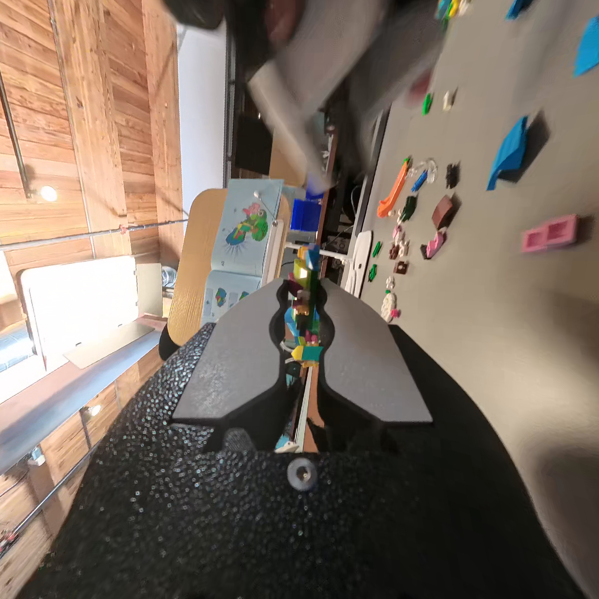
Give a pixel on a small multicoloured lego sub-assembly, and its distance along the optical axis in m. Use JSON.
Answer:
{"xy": [301, 324], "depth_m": 0.130}

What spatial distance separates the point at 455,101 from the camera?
0.579ft

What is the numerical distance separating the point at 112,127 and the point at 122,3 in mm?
1590

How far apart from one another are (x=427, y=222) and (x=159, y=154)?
4.569m

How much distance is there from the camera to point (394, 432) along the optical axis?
6.1cm

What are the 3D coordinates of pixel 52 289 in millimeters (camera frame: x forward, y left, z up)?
(557, 547, 22)

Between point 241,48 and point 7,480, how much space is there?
13.791 ft

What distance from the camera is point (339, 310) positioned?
0.102m

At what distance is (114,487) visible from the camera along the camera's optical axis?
51 millimetres

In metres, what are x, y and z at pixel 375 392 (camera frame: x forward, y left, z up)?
(0.070, -0.021, -0.026)

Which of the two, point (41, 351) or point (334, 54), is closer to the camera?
point (334, 54)

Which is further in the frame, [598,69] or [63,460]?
[63,460]

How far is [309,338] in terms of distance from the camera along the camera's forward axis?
0.941ft

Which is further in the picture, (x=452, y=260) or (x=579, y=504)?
(x=452, y=260)

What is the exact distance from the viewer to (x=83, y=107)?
2.440 m

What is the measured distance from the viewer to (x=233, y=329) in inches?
3.59

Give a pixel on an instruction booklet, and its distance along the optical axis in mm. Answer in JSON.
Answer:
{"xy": [246, 233], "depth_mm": 492}

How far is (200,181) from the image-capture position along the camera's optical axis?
3.804 metres

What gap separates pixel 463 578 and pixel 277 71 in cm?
15.6

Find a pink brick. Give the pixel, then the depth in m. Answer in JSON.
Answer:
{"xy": [551, 238], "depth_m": 0.080}
